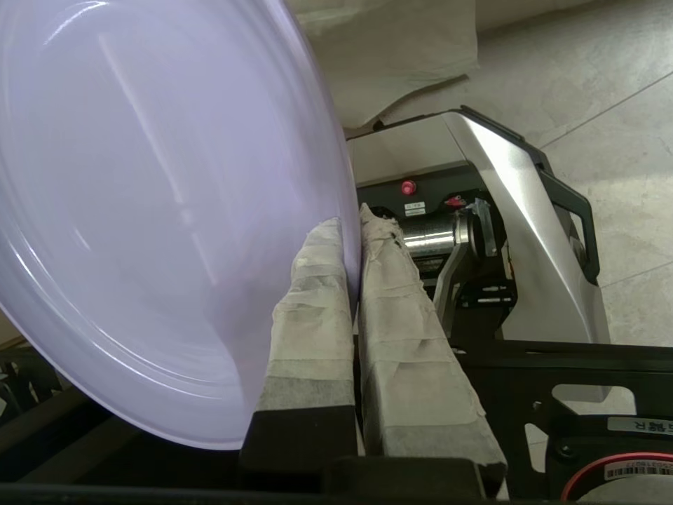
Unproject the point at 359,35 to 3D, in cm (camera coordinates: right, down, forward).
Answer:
(3.3, -31.0, 64.1)

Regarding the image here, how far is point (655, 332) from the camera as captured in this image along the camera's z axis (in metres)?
0.93

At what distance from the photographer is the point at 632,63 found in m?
0.83

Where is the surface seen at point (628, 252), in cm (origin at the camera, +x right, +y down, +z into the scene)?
(57.9, -0.1, 91.3)

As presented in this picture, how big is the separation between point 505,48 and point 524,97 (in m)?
0.11

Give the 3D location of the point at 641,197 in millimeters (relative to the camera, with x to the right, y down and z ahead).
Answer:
(578, -105, 875)

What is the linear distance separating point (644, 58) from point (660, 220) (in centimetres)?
29.6

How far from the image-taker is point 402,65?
0.75 meters

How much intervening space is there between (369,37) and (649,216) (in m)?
0.64

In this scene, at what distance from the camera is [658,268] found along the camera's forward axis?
0.89 metres

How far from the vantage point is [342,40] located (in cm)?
64.9

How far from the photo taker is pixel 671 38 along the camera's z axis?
78.4 centimetres

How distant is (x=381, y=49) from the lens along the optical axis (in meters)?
0.69

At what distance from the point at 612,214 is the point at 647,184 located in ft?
0.26

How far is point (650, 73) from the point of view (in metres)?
0.81

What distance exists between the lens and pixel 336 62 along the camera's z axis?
705 mm
